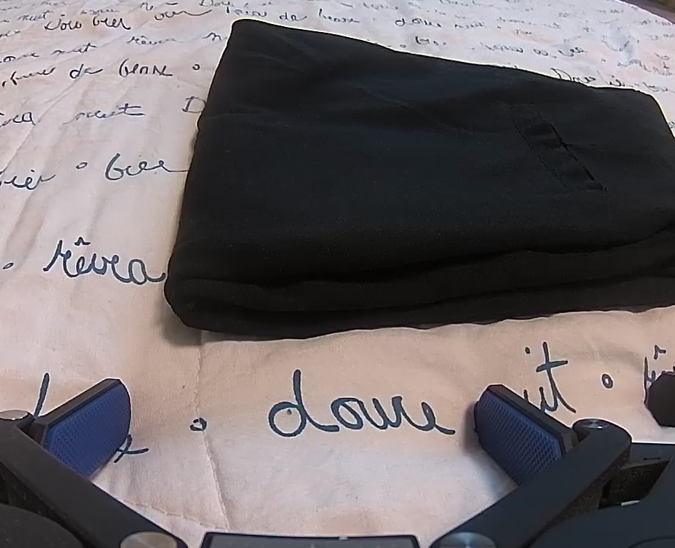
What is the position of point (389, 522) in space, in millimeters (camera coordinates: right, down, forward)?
(12, 53, 109)

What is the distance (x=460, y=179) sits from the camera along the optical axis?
19.4 centimetres

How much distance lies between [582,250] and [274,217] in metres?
0.102

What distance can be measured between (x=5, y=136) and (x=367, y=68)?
19.5 cm

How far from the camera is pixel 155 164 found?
215 millimetres

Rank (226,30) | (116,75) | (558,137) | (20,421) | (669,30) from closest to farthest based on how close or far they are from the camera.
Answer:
(20,421) → (558,137) → (116,75) → (226,30) → (669,30)

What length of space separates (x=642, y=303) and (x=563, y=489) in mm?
124

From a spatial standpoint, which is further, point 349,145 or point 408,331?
point 349,145

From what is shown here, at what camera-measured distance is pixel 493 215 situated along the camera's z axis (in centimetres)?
16.6

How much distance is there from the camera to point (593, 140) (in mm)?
248

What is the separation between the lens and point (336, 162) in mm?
196

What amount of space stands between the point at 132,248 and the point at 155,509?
94 mm

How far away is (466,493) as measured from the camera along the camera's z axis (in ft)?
0.380

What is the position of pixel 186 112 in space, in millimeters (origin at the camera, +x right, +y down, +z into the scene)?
(-75, -81, 256)

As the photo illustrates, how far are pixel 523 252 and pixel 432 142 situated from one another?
7.6 centimetres

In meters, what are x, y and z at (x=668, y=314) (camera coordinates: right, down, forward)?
(0.120, 0.014, 0.170)

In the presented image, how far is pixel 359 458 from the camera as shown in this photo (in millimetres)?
121

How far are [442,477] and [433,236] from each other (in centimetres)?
6.9

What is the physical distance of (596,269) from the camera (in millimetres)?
167

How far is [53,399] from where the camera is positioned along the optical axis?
0.403 feet

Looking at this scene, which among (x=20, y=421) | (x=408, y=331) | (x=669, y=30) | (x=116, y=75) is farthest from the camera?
(x=669, y=30)

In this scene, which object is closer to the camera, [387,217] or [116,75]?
[387,217]

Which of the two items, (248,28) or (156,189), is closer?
(156,189)
